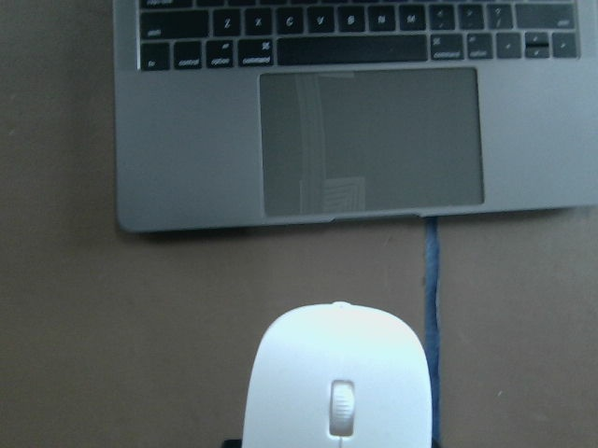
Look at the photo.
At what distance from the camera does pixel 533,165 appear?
27.6 centimetres

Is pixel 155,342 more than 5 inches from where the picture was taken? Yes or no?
yes

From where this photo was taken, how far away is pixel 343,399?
12.3 centimetres

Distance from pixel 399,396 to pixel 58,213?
22.5 centimetres

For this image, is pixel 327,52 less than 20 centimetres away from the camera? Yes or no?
no

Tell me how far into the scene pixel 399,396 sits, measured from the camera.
12.4 centimetres

